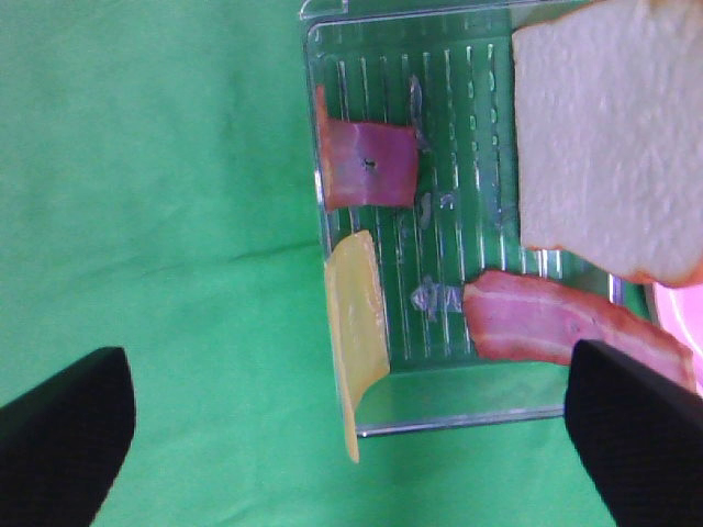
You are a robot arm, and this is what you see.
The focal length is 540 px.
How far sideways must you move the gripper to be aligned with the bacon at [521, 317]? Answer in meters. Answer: Right: 0.096 meters
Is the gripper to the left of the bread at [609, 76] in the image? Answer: Yes
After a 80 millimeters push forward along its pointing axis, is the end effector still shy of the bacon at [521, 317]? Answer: Yes
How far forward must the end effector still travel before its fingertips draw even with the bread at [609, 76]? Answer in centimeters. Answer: 10.7 centimeters
